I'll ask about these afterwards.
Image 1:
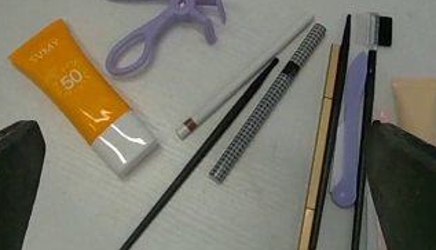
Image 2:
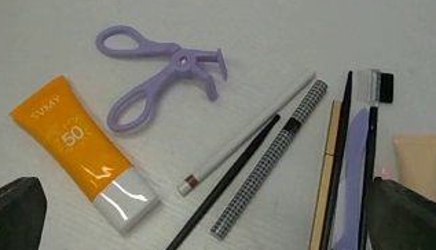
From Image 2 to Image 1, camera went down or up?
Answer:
Down
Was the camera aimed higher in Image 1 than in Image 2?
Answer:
No
